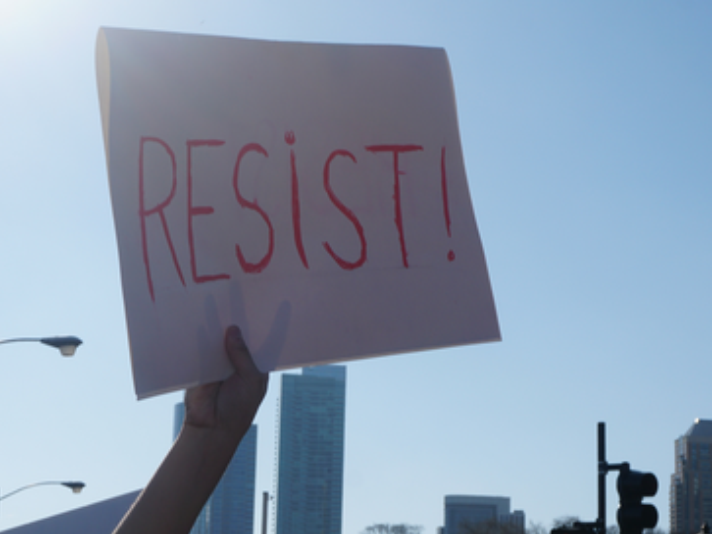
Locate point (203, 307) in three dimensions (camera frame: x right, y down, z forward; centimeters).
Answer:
(-33, 9, 240)

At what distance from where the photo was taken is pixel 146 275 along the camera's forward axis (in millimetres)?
2340

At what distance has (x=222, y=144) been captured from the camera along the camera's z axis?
2.55m

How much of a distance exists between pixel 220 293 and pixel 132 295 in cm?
21

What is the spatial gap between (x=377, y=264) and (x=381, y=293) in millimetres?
74

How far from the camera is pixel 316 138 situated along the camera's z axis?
2687 millimetres

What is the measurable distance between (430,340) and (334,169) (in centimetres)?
47

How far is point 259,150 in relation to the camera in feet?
8.55

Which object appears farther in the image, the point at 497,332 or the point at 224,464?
the point at 497,332

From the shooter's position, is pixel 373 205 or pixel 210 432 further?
pixel 373 205

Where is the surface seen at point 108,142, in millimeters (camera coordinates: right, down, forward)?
(-528, -267, 2382)

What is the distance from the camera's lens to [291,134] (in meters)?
2.66

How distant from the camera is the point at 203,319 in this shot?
7.83ft

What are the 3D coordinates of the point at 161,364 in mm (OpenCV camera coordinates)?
(-400, 199, 2284)

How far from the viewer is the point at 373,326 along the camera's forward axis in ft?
8.65

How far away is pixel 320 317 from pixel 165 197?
1.45ft

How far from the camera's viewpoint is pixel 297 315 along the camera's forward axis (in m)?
2.52

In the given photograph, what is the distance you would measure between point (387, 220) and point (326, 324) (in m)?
0.34

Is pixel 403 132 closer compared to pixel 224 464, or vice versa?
pixel 224 464

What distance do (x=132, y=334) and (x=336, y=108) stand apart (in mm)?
810

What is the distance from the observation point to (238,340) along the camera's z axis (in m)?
2.40
